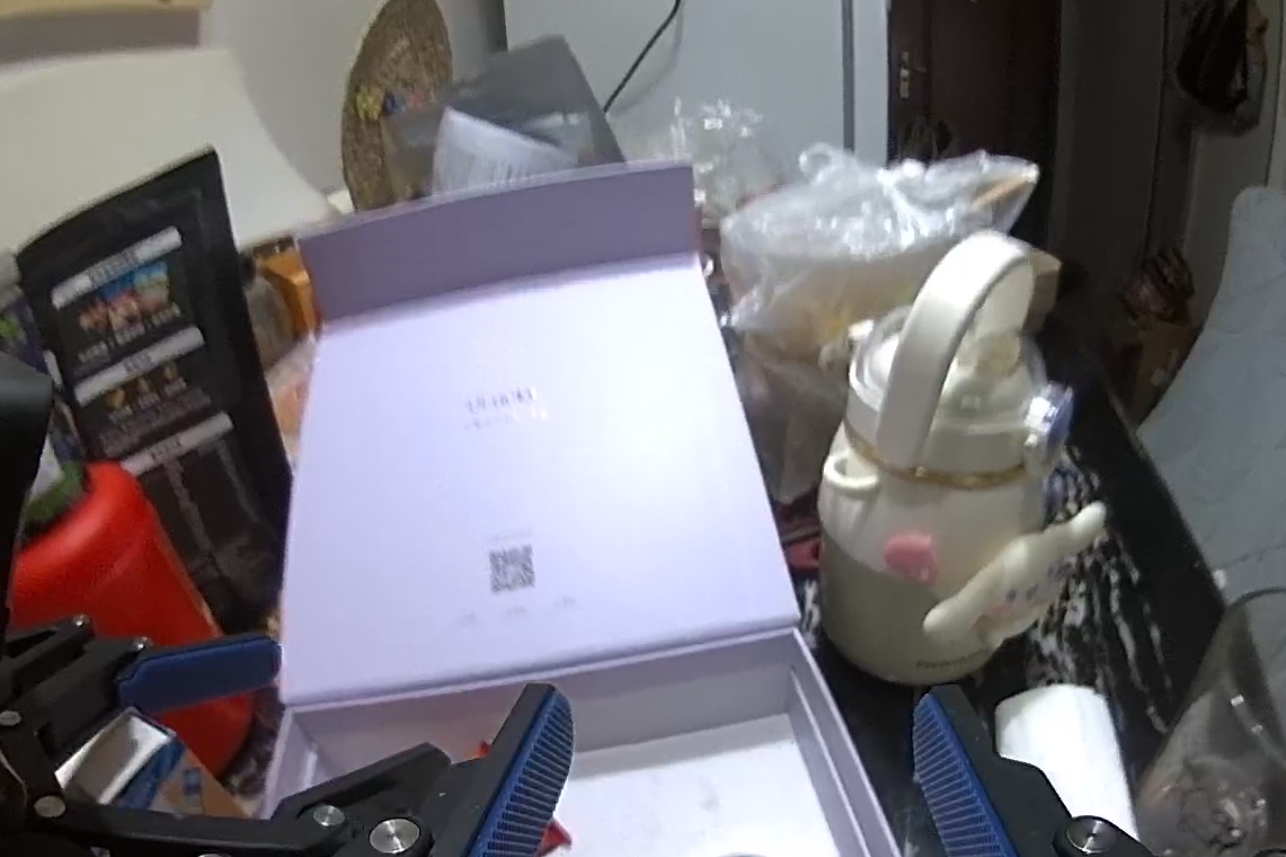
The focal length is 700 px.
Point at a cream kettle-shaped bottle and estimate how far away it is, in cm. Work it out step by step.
Pixel: (937, 510)
Endpoints: (825, 457), (1060, 460)
Size in the image = √((1060 − 825)² + (460 − 457)²) = 235 px
Real size ≈ 9.1 cm
Distance = focal length × real size ÷ size in the image = 700 × 9.1 ÷ 235 = 27.1 cm
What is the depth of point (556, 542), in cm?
28.1
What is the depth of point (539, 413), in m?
0.312
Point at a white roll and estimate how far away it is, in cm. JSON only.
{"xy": [1062, 744], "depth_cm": 24.9}
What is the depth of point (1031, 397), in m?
0.237
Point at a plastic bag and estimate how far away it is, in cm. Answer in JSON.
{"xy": [870, 217], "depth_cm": 33.4}
